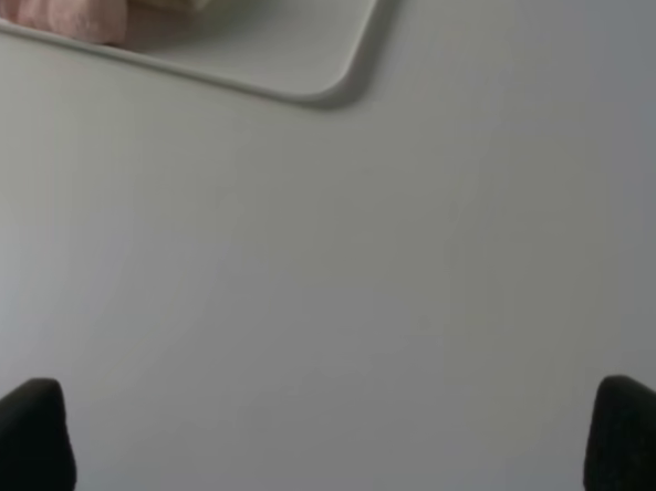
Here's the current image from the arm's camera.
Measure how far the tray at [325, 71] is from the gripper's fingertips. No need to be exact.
36 centimeters
